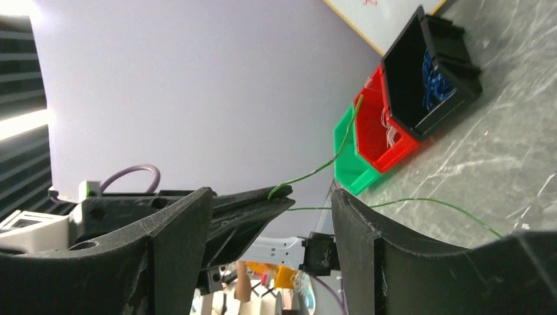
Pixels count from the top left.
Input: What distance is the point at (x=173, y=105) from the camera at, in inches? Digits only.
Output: 30.5
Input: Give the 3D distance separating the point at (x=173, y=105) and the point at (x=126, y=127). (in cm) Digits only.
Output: 15.4
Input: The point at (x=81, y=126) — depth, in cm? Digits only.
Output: 79.0
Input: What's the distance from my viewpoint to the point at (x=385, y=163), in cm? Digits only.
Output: 55.1
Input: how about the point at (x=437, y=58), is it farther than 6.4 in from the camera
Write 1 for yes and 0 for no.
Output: 1
